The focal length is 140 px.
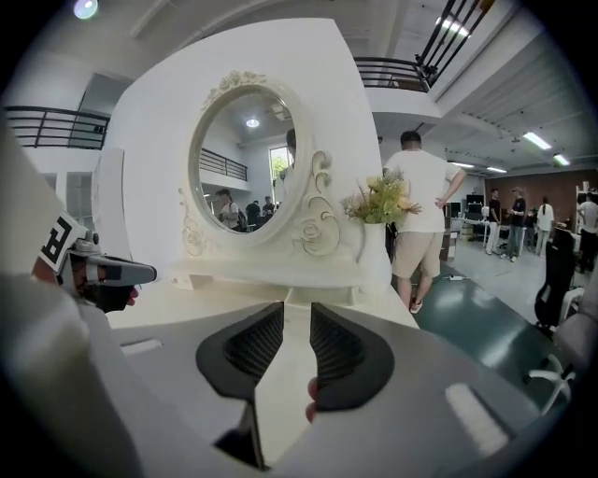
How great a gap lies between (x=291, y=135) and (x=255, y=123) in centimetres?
17.9

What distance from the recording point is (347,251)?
1.396ft

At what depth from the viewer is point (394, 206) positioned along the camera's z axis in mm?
310

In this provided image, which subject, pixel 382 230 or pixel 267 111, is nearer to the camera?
pixel 382 230

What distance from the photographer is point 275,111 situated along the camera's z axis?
40.2cm

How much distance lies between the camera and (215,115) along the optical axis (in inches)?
18.32

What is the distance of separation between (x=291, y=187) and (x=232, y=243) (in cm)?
30.5

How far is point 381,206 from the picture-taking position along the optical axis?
323 mm

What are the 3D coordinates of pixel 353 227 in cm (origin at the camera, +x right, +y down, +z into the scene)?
(17.2, -2.5, 41.4)

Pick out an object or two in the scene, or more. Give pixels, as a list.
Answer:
- person (417, 216)

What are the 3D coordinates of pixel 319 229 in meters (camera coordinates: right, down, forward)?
(0.066, -0.019, 0.428)

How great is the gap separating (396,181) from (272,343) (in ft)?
1.28

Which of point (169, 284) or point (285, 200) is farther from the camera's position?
point (169, 284)

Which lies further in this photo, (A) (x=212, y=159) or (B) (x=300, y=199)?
(A) (x=212, y=159)

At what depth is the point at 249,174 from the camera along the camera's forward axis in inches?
19.19

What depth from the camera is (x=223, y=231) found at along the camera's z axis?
519mm

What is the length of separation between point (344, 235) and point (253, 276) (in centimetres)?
29.6

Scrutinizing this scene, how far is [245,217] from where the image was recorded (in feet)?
1.68
